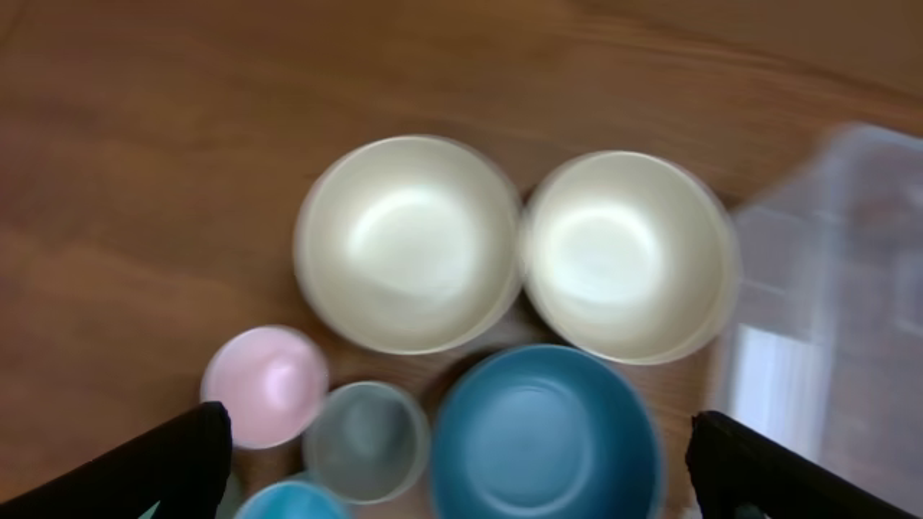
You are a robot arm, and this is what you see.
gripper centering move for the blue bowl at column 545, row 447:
right 6.9 cm, down 24.2 cm
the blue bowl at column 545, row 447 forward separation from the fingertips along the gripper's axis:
21.4 cm
